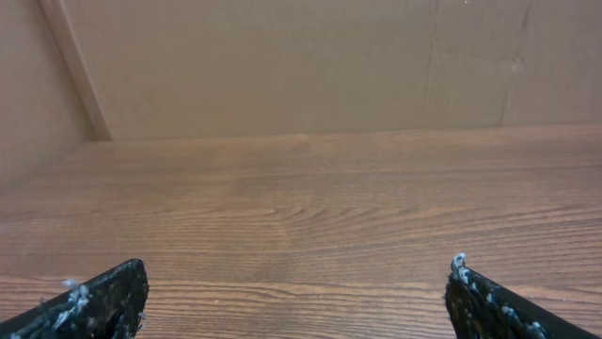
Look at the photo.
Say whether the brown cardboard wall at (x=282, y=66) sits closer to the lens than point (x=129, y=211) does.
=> No.
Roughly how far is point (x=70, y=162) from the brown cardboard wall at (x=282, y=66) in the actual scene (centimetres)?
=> 46.1 centimetres.
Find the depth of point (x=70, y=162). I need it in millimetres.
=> 600 millimetres.
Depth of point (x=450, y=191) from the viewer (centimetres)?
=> 41.3 centimetres.
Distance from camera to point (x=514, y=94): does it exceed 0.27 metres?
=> Yes.
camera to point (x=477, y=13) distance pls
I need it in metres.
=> 0.502 metres.
